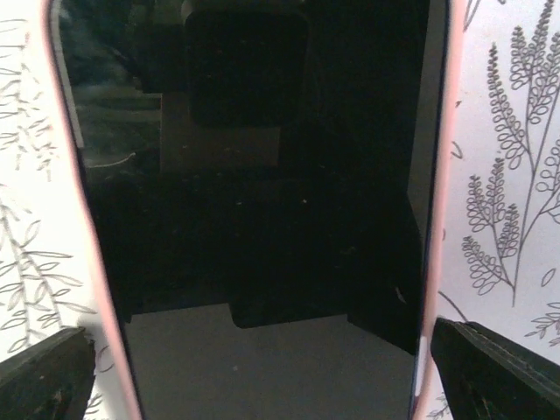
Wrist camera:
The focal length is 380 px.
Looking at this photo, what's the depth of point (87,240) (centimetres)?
8.6 centimetres
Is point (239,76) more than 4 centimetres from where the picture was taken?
yep
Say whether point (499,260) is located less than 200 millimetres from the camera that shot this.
yep
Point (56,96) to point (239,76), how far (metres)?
0.038 metres
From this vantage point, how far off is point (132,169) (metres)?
0.082 metres
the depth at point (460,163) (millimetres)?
91 millimetres
